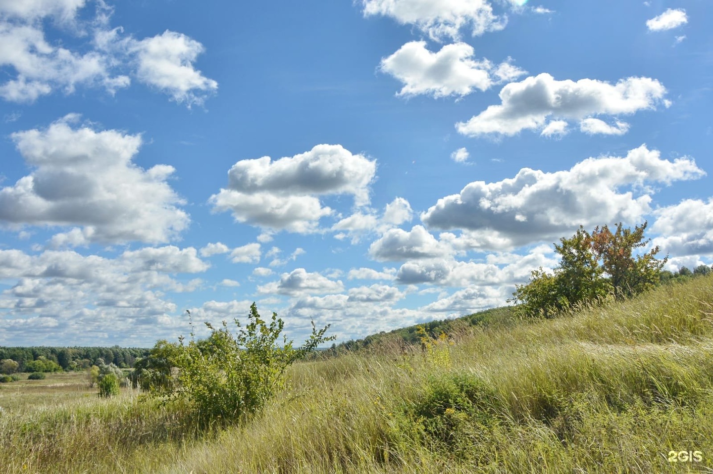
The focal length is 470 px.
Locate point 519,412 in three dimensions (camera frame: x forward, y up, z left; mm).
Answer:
(6371, -2376, -2202)

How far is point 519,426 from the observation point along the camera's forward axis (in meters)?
5.69

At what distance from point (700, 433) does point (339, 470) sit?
3826 mm

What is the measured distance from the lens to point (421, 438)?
20.8 ft

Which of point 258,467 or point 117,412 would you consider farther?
point 117,412

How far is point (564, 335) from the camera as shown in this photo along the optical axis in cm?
1027

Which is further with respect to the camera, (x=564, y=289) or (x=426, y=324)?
(x=564, y=289)

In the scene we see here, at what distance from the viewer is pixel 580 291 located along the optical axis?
73.9 ft

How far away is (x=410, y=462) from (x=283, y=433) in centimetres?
292

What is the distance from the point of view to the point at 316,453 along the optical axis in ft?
21.8

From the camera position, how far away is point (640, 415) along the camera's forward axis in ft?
17.0

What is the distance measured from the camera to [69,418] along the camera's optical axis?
47.9ft

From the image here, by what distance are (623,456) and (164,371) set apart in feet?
95.8

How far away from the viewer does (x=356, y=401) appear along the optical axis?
803 centimetres

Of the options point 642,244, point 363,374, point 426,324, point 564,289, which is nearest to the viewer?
point 363,374

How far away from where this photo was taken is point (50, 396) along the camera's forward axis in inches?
1086

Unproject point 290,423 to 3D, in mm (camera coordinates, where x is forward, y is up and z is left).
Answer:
(8266, -3283, 1152)

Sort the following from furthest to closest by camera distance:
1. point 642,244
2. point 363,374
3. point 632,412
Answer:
point 642,244 → point 363,374 → point 632,412

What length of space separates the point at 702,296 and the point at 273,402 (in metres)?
10.5

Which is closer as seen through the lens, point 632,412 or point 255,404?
point 632,412

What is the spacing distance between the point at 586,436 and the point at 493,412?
6.06ft

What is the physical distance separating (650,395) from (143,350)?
72.2 m

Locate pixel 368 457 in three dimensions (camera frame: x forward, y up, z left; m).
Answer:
(5.78, -2.71, -0.14)
